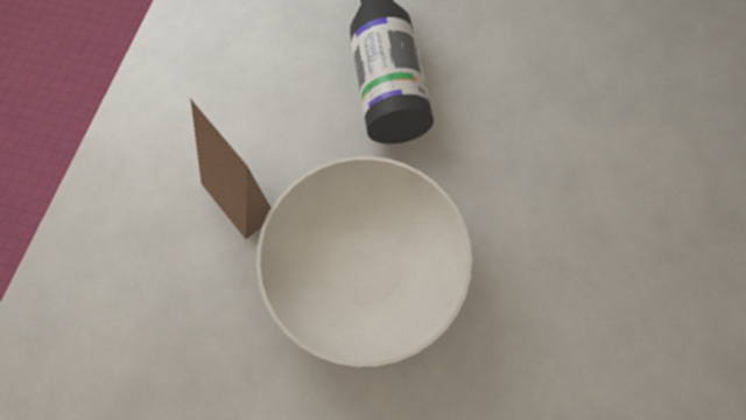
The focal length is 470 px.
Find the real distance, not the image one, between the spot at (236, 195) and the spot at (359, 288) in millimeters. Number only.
129
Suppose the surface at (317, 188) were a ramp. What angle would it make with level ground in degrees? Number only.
62
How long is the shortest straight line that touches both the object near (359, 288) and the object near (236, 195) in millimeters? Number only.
11
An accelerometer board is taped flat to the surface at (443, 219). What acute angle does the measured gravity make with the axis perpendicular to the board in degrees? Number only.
63
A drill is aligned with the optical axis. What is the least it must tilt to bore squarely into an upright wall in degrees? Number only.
70
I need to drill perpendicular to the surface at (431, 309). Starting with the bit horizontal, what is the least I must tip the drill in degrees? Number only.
38
